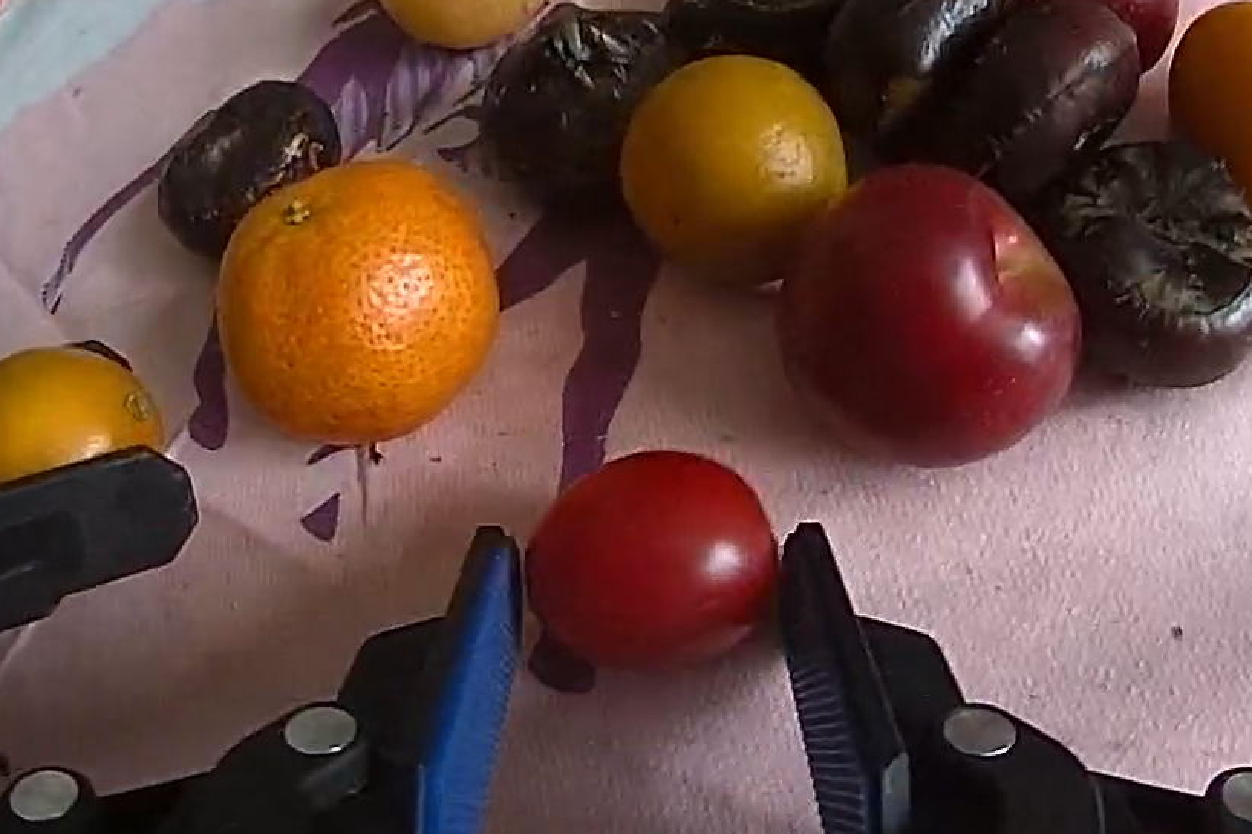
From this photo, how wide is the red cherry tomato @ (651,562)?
Roughly 3.1 centimeters.
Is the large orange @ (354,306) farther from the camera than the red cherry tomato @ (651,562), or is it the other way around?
I'd go with the large orange.
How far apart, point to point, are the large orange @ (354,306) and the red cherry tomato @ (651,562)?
Close to 5.6 centimeters.
